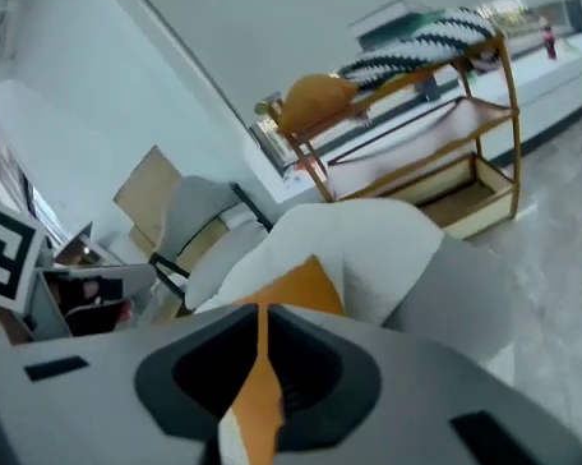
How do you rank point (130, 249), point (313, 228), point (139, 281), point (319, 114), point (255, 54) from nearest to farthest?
point (139, 281) < point (319, 114) < point (313, 228) < point (255, 54) < point (130, 249)

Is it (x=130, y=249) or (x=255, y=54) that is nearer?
(x=255, y=54)

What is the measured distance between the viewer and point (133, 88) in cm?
56.3

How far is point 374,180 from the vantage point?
0.522 m

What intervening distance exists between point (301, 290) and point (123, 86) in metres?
1.156

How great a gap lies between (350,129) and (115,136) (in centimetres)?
129.4

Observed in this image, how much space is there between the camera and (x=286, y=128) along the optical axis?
39.3cm

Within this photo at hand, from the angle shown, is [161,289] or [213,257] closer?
[213,257]

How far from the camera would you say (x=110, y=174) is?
87.8cm

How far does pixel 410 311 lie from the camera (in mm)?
420

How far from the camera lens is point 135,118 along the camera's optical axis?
25.91 inches

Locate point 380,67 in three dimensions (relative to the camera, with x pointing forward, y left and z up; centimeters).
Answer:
(33.0, -21.6, 35.6)

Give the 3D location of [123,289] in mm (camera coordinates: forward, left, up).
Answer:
(134, 149, -57)

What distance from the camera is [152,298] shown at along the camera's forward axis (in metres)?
1.252

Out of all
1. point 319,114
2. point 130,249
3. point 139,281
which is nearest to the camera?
point 139,281

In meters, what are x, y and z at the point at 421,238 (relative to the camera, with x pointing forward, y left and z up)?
(0.423, -0.306, -0.019)

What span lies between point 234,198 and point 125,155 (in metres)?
0.721

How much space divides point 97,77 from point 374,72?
124.3 cm

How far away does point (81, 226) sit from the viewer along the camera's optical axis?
131.2cm

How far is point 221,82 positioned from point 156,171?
0.578 meters

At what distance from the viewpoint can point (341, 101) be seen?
347mm

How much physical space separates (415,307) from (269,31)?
1.091 metres
